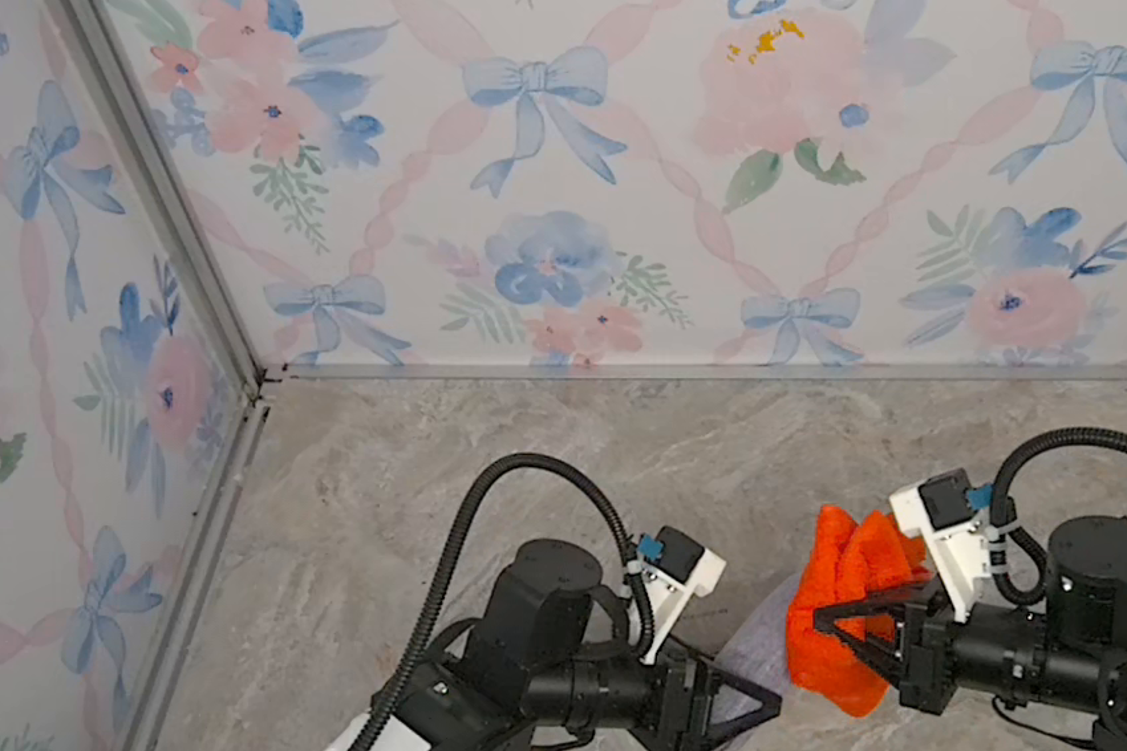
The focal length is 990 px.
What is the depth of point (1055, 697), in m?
0.609
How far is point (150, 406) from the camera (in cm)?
106.3
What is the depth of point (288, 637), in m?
1.001
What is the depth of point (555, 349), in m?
1.247
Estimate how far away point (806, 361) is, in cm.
126.7
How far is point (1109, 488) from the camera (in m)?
1.129
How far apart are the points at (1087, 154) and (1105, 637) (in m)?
0.673
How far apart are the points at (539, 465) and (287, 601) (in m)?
0.500
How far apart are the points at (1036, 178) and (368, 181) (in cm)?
71.7
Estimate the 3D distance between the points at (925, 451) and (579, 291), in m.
0.450
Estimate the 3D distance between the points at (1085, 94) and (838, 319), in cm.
36.0
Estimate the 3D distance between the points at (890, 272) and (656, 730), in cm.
70.2
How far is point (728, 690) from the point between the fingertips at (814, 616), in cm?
10.5
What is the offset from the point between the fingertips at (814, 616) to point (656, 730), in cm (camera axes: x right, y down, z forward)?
-11.1, 7.0, -4.2
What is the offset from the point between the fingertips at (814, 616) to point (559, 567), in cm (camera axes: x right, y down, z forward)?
-17.2, -4.2, -7.5
